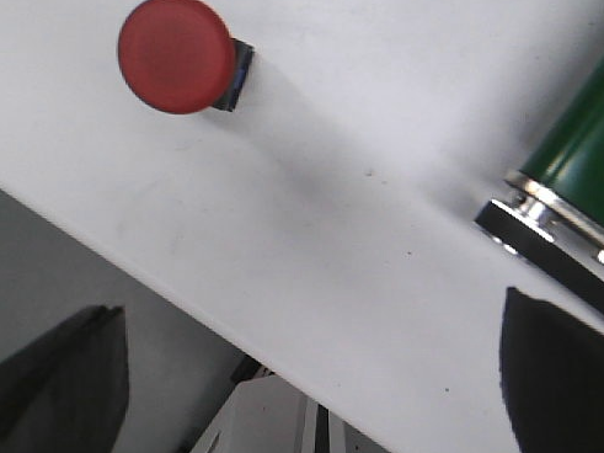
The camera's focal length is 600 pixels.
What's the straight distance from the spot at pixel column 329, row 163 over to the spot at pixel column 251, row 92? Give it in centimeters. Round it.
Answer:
5 centimeters
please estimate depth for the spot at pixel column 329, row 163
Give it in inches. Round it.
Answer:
11 inches
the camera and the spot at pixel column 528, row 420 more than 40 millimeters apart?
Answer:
Yep
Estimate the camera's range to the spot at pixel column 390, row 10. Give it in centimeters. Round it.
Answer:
27 centimeters
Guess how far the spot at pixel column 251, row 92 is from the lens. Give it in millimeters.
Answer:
273 millimeters
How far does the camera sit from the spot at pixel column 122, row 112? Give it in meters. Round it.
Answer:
0.27 meters
